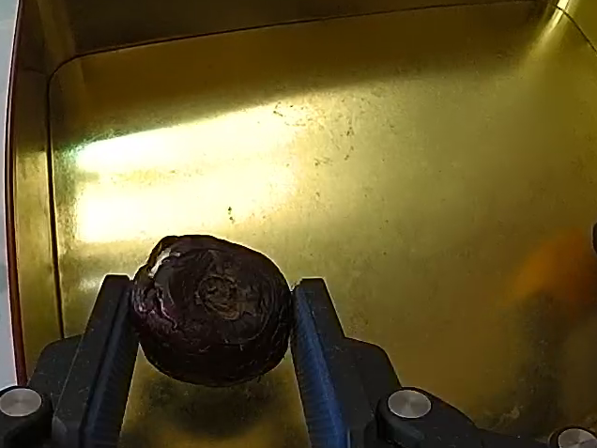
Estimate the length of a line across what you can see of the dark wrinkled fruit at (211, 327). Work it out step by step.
Physical span ≈ 2.9 cm
Edge pixels: (211, 237), (211, 385)
Span in the image = 385 − 237 = 148 px
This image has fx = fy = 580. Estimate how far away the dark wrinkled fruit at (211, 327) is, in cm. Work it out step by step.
Distance from the camera = focal length × physical span ÷ span in the image = 580 × 2.9 ÷ 148 = 11.4 cm
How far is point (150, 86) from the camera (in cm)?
20.7
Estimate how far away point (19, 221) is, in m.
0.122
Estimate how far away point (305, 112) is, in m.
0.200
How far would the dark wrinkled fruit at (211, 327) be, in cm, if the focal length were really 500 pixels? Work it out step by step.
Distance from the camera = focal length × physical span ÷ span in the image = 500 × 2.9 ÷ 148 = 9.8 cm
